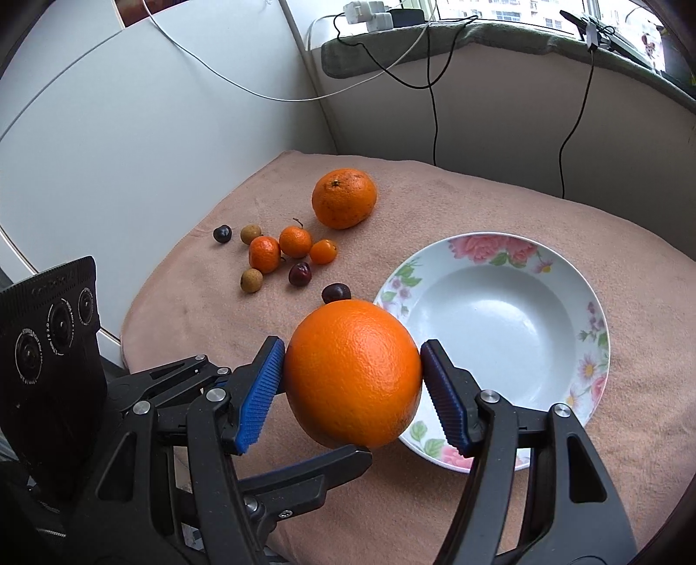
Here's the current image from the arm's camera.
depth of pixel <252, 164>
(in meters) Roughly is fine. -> About 0.45 meters from the camera.
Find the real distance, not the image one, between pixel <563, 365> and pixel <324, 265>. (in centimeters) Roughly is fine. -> roughly 24 centimeters
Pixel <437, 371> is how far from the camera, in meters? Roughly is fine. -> That's 0.09 meters.
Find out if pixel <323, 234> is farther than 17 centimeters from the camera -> Yes
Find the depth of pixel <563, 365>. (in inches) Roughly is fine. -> It's roughly 5 inches from the lens.
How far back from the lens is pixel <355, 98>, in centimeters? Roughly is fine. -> It's roughly 46 centimeters from the lens.
